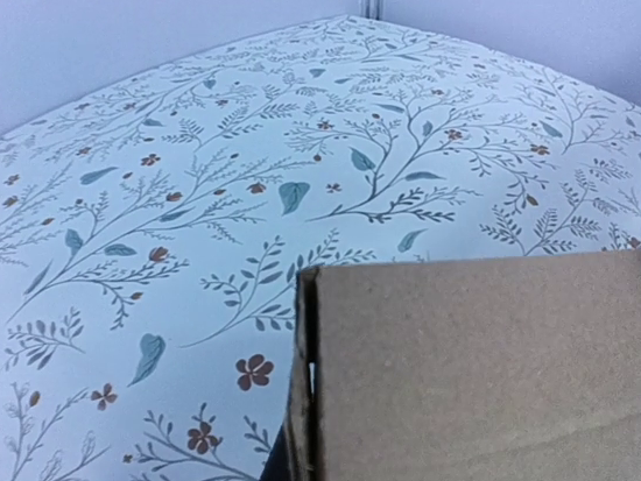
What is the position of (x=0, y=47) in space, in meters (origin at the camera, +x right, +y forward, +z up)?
(-0.358, 0.306, 0.211)

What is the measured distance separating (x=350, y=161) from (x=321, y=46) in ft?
0.974

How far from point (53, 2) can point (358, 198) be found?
417mm

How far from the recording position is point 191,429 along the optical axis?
140mm

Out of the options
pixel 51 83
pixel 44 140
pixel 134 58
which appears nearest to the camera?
pixel 44 140

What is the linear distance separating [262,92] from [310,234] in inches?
8.46

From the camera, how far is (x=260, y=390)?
15.3cm

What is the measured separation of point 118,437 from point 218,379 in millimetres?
50

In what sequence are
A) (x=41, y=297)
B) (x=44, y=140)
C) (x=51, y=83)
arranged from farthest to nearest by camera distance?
1. (x=51, y=83)
2. (x=44, y=140)
3. (x=41, y=297)

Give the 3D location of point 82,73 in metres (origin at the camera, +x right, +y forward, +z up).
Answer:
(-0.293, 0.398, 0.202)

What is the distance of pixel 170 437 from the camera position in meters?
0.137

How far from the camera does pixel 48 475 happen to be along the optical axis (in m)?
0.117

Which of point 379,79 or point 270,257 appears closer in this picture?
point 270,257

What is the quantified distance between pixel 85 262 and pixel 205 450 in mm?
136

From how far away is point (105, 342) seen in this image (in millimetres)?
167

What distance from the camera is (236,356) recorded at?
0.542 feet

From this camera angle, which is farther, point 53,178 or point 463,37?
point 463,37

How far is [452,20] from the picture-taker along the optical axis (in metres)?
0.581

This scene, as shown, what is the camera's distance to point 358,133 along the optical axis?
304 mm

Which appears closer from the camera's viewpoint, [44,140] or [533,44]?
[44,140]

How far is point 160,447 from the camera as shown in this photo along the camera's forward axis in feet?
0.437

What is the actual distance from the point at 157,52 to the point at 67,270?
0.377 metres

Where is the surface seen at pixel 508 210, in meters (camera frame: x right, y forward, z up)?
(0.119, 0.233, 0.018)
